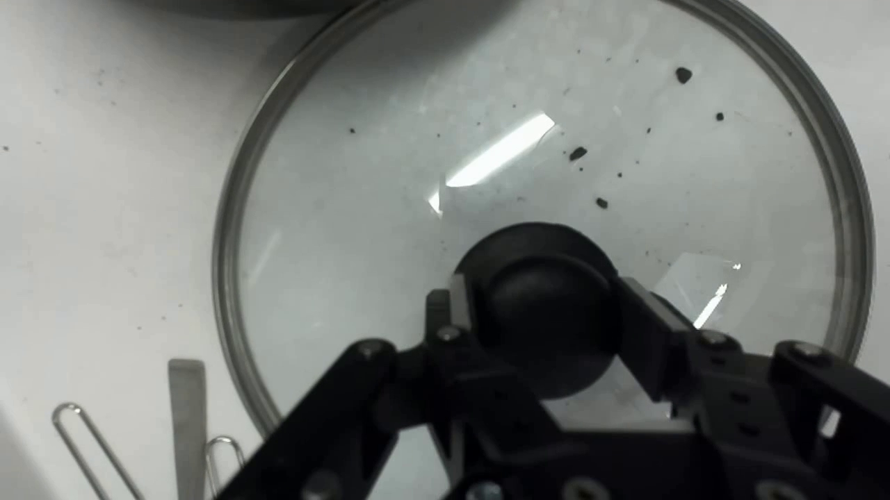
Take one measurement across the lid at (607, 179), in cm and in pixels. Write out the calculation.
Real size ≈ 25.2 cm
Opposite edges: (217, 231), (852, 147)
Size in the image = √((852 − 217)² + (231 − 147)²) = 641 px
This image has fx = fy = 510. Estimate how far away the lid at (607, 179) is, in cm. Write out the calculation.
Distance from the camera = focal length × real size / size in the image = 510 × 25.2 / 641 = 20.0 cm
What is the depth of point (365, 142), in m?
0.209
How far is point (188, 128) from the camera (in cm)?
21.3
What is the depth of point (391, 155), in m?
0.210
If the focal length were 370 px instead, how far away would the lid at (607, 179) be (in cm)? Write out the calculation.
Distance from the camera = focal length × real size / size in the image = 370 × 25.2 / 641 = 14.5 cm
